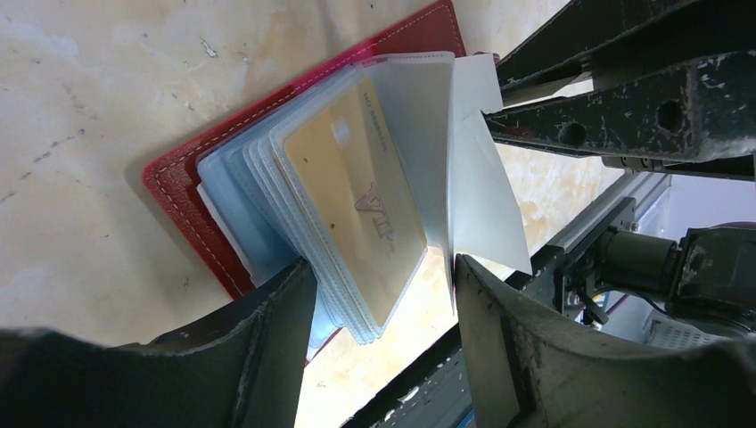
Determine whether the gripper is lined up with the gold-tan card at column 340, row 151 to a tolerance of 0.8 inches. Write 1 for yes and 0 for no.
0
With respect to the gripper, is the red wallet located on the left or on the right?
right
In the direction the gripper is pointing, how far off is the gold-tan card?
0.9 inches
